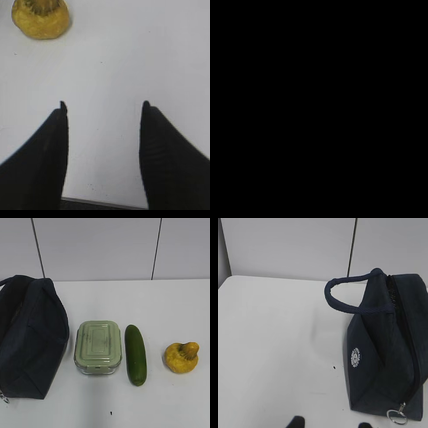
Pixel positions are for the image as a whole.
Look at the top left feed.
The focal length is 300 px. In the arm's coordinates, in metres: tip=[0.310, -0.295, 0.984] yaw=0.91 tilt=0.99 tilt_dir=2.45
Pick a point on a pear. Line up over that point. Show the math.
Pear: pixel (41, 12)
Going straight down, the gripper lands at: (89, 207)
Gap right in the image: about -0.064 m
Gap up in the image: about 0.213 m
Image right, in the arm's axes = (cos(yaw), sin(yaw)) = (cos(0.91), sin(0.91)) = (0.614, 0.790)
Image up, in the arm's axes = (-sin(yaw), cos(yaw)) = (-0.790, 0.614)
Move = gap right * image right + gap up * image up = -0.064 * (0.614, 0.790) + 0.213 * (-0.790, 0.614) = (-0.208, 0.080) m
Goal = tip + move = (0.310, -0.295) + (-0.208, 0.080) = (0.102, -0.215) m
Distance to move = sqrt((-0.208)^2 + 0.080^2) = 0.223 m
Lined up already (within 0.02 m)? 0.223 >= 0.02, so no
